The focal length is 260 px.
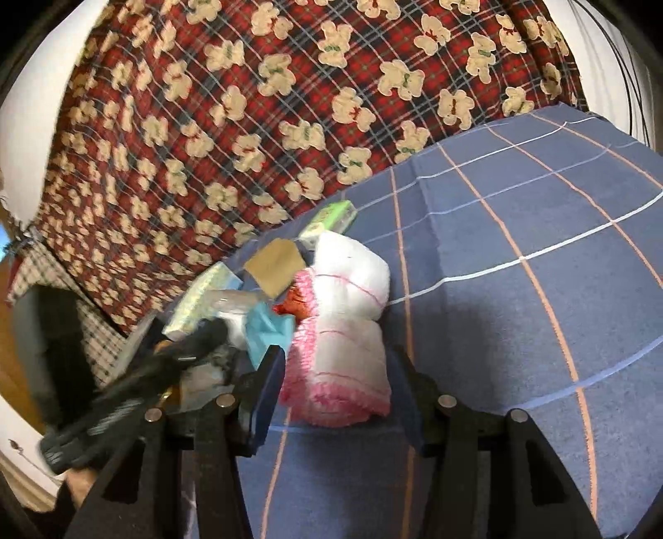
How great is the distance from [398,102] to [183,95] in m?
0.365

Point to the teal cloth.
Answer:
(265, 332)

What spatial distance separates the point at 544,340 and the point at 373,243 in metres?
0.187

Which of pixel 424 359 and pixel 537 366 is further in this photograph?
pixel 424 359

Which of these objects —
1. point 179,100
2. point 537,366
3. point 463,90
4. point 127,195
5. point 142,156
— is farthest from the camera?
point 127,195

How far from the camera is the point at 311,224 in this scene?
31.4cm

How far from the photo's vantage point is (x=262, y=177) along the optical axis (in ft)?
1.386

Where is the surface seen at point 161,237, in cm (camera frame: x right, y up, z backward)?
(-43.4, 12.0, -52.5)

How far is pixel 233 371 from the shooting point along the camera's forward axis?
0.775 feet

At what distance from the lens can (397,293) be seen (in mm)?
188

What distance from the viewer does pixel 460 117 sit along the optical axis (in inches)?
11.95

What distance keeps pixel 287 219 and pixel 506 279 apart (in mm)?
433

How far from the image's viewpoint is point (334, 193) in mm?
444

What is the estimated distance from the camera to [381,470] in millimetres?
104

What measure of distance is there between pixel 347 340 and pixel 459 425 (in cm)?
6.6

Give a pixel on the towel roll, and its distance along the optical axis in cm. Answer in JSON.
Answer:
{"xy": [344, 373], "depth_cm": 10.3}

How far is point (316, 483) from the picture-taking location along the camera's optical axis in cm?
11.5

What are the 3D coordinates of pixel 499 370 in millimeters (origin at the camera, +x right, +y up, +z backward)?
(84, -43, -105)

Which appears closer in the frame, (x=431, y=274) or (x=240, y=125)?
(x=431, y=274)
